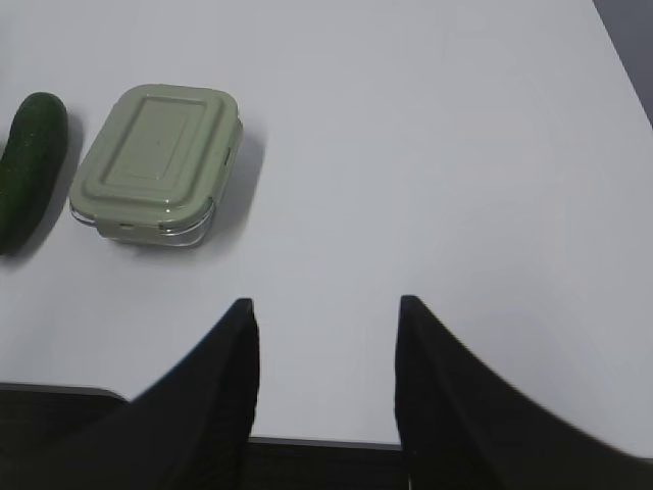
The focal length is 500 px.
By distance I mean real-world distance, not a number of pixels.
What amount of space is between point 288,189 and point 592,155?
0.880 feet

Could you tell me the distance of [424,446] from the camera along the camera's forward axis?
0.090m

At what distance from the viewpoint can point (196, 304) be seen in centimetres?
36.2

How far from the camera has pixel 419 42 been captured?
53.5 cm

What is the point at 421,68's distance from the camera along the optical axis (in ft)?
1.677

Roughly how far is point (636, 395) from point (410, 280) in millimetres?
161

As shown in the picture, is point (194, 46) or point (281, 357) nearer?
point (281, 357)

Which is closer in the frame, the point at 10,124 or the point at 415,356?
the point at 415,356

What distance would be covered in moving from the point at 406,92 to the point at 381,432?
31.7 centimetres

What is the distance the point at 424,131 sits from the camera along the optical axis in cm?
46.1

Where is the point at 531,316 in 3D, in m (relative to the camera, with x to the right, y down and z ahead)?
(0.143, 0.064, 0.357)

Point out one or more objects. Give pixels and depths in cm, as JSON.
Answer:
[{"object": "lunch box", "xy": [158, 164], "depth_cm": 36.3}]

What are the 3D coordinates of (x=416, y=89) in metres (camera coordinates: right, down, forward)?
(0.086, -0.135, 0.493)

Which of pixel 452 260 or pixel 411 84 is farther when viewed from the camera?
pixel 411 84

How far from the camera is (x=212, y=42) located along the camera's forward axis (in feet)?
1.754

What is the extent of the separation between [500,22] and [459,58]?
0.081 metres

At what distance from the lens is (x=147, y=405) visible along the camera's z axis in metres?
0.075

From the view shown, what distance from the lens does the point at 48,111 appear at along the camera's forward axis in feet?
1.413
